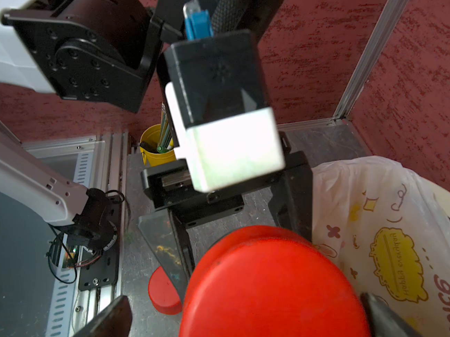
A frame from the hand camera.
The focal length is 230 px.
1. Which way must the printed white bag near (385, 233) move, left or right in the image, to line up with the gripper?
left
2. which way does the red lid near (274, 324) need to move to get to the printed white bag near (385, 233)? left or right?
right
3. Does the printed white bag near (385, 233) have to move farther from or closer to the camera to get to the red lid near (274, 324)?
closer
